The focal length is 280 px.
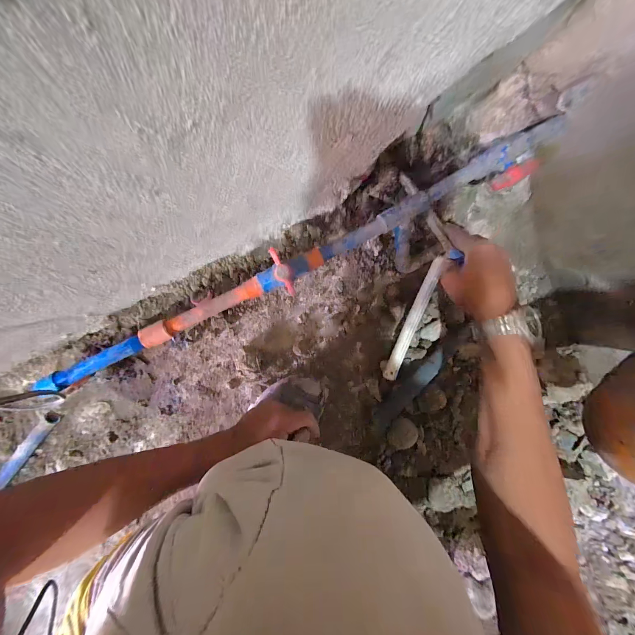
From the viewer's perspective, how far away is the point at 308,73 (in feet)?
0.576

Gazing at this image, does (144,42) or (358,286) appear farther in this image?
(358,286)

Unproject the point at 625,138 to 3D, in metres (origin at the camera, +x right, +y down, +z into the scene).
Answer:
(0.375, -0.218, 0.342)

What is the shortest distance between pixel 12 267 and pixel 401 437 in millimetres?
518

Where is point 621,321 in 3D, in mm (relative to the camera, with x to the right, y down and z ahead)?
(466, 6, 431)

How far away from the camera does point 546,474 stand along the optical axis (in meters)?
0.274

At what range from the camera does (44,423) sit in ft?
1.474

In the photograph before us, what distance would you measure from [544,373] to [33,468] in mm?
849

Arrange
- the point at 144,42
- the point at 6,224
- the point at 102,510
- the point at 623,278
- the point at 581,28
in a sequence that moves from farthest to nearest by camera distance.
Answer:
the point at 623,278 > the point at 581,28 > the point at 102,510 > the point at 6,224 > the point at 144,42

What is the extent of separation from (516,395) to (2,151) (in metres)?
0.419

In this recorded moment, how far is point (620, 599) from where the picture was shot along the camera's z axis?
0.540 meters

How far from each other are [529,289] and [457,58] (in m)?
0.407

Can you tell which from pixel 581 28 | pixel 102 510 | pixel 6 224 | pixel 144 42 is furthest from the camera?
pixel 581 28

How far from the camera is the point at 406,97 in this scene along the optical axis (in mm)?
269

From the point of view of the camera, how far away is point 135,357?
1.521 feet

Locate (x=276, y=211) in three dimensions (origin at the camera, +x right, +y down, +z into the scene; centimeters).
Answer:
(-5.5, -14.3, 38.3)

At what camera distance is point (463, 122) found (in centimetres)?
45.0

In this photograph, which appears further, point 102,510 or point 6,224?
point 102,510

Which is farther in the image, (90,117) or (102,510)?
(102,510)

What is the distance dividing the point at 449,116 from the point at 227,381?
1.855 ft

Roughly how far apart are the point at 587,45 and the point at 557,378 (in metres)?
0.437

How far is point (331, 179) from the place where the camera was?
376mm

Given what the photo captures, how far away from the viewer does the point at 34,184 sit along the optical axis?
0.152 m
